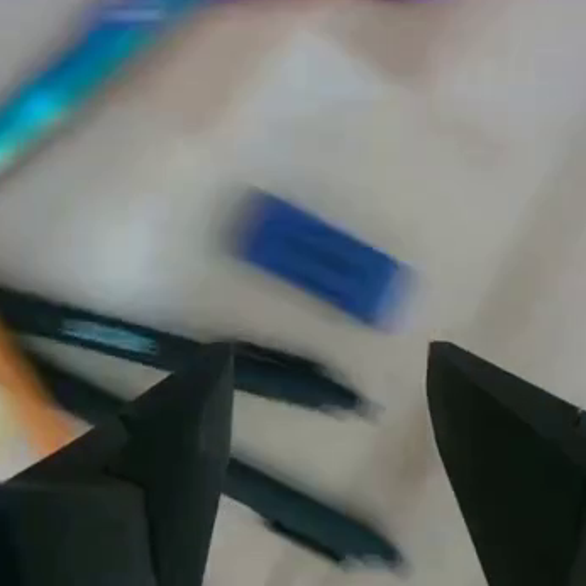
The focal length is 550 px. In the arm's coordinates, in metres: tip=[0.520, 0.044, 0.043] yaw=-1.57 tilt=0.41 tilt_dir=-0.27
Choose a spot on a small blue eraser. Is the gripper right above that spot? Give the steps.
Small blue eraser: at (324, 263)
Where the gripper would land: (307, 350)
Offset right in the image ≈ 0.004 m
Offset up in the image ≈ 0.025 m
Image right, in the arm's axes = (cos(yaw), sin(yaw)) = (cos(-1.57), sin(-1.57)) = (0.001, -1.000)
Image up, in the arm's axes = (-sin(yaw), cos(yaw)) = (1.000, 0.001)
Move = offset right · image right + offset up · image up = 0.004 · (0.001, -1.000) + 0.025 · (1.000, 0.001) = (0.025, -0.004) m
New position = tip + move = (0.520, 0.044) + (0.025, -0.004) = (0.545, 0.040) m
Distance to move = √(0.025² + (-0.004)²) = 0.025 m
Lined up (within 0.02 m)? 0.025 ≥ 0.02, so no
